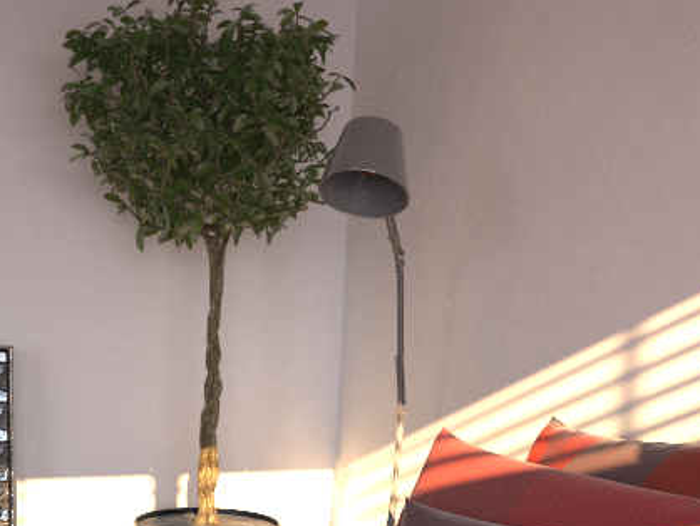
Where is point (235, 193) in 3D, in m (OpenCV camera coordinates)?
(-0.30, -0.18, 3.93)

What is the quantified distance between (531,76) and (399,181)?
0.76 metres

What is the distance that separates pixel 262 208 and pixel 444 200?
54cm

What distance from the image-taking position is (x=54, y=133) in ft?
13.9

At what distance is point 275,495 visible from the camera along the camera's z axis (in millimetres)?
4571

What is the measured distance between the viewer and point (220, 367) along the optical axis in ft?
14.7

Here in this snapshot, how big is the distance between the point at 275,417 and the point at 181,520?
55 cm

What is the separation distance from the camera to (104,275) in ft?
14.1

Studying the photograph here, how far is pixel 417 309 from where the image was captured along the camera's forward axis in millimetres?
4193

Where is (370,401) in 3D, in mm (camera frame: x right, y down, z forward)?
(63, 416, 4445)

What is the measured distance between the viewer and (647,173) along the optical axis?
10.7 ft

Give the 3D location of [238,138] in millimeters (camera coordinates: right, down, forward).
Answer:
(-286, -317, 3859)

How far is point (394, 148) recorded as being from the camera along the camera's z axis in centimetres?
313

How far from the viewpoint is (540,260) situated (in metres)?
3.63

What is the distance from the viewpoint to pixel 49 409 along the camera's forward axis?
4255mm

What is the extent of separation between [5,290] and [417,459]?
1256mm
